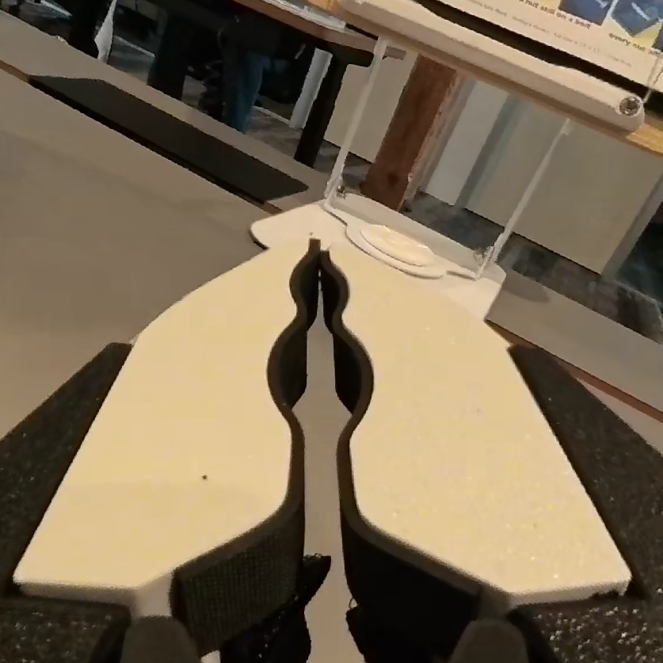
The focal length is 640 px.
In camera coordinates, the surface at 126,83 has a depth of 669 mm.
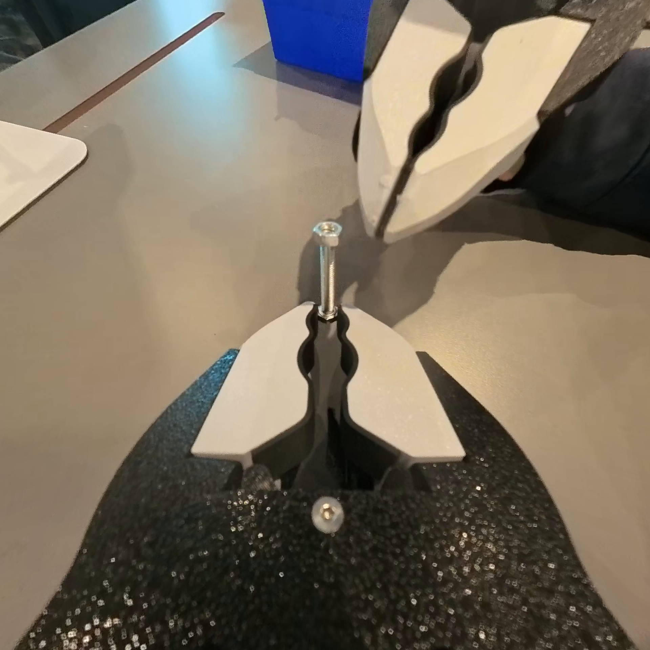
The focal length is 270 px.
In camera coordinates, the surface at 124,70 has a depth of 341 mm.
